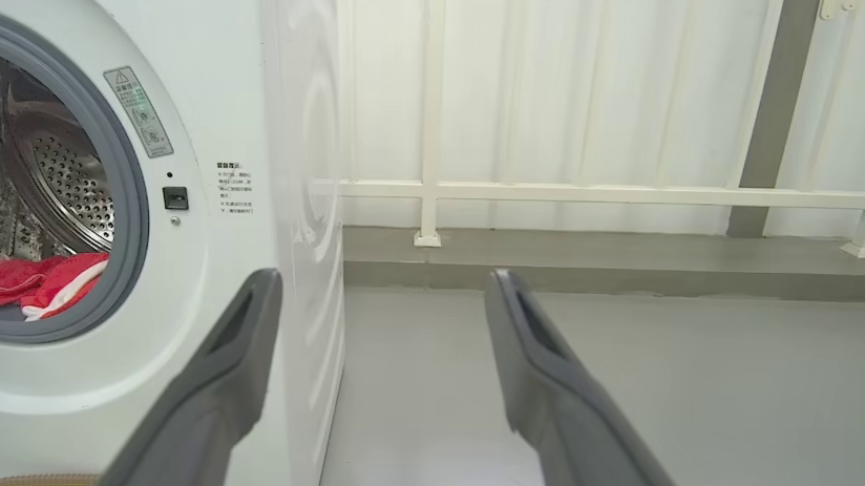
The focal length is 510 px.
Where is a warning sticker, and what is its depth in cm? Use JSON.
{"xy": [122, 79], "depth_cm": 45.1}
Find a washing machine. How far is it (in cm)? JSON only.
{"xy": [15, 32], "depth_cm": 44.5}
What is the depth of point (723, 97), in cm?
132.2
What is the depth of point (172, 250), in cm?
50.8
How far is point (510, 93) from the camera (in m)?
1.394
